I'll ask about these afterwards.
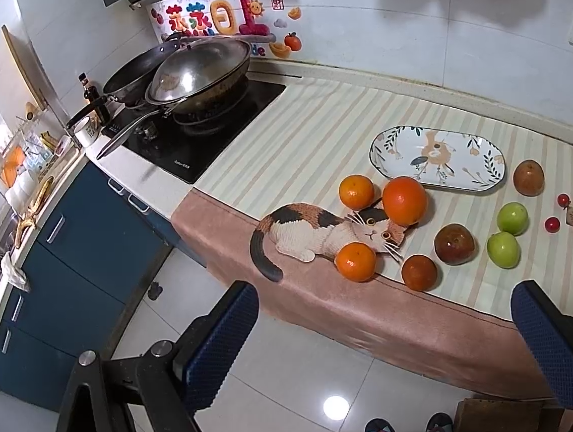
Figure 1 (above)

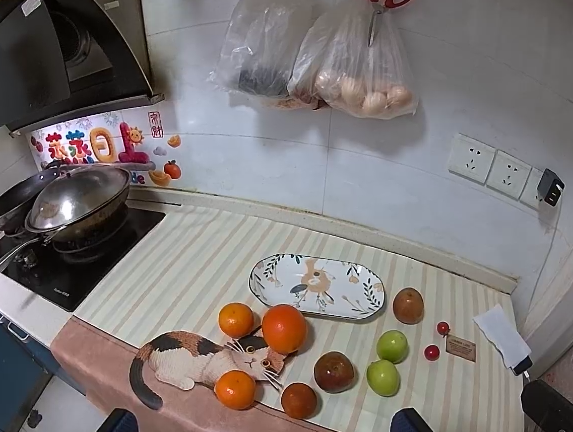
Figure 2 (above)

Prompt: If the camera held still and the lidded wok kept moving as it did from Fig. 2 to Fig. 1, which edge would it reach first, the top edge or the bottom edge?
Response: The top edge

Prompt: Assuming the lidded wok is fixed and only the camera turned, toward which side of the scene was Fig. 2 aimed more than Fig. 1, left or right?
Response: Right

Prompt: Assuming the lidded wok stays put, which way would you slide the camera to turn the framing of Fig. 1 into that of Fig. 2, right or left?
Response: Right

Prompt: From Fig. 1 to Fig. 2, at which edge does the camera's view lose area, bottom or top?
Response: Bottom

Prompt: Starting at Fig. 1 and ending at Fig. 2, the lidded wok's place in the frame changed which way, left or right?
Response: Left

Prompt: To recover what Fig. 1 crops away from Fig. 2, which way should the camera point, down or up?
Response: Up

